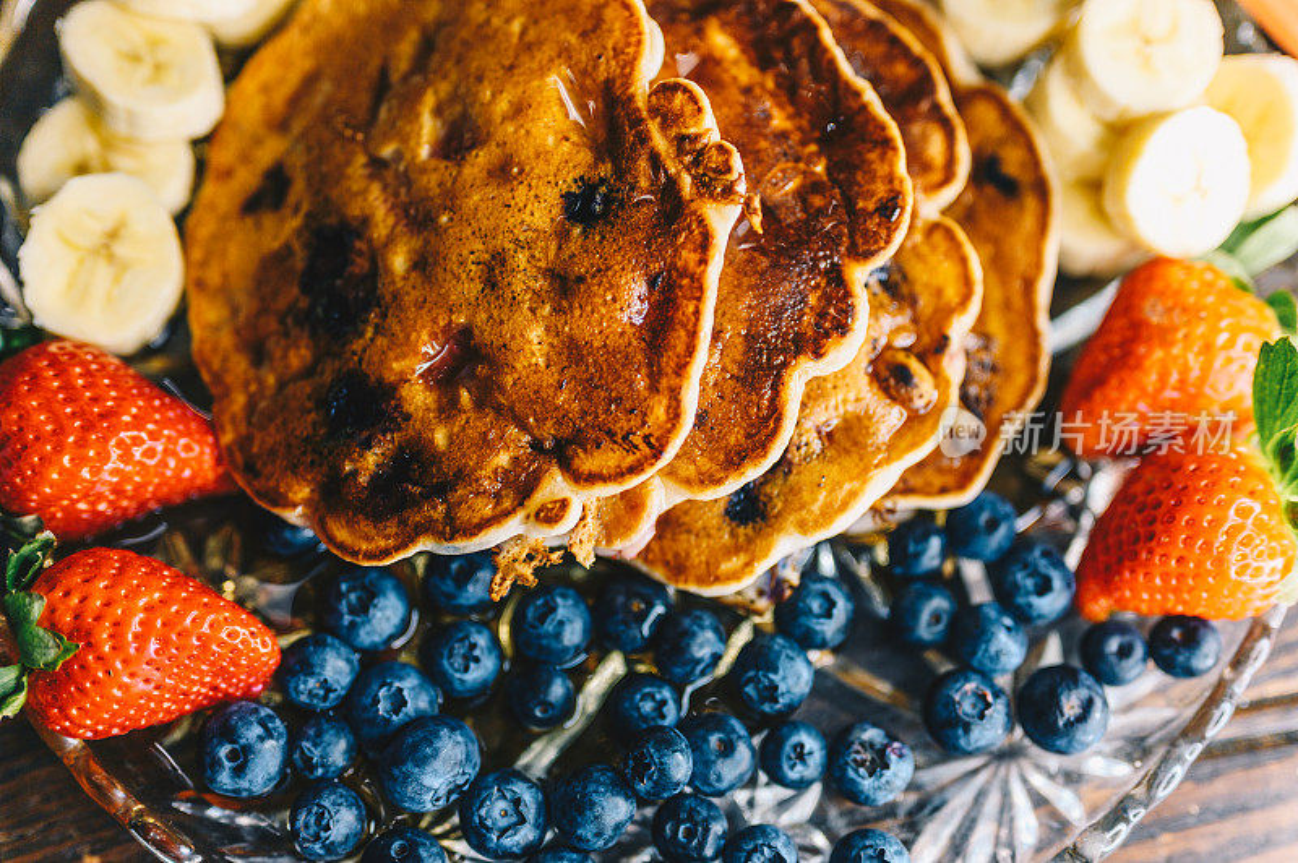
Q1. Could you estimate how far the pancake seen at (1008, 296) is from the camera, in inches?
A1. about 10.2 in

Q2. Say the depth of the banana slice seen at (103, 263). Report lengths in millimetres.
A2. about 255 mm

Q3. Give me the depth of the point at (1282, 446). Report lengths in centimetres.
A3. about 24.6 cm

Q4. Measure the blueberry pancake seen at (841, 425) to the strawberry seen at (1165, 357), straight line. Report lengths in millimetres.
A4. about 63 mm

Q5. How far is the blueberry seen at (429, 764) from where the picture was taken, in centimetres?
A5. about 23.6 cm

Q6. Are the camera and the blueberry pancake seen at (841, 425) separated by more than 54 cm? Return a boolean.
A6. false

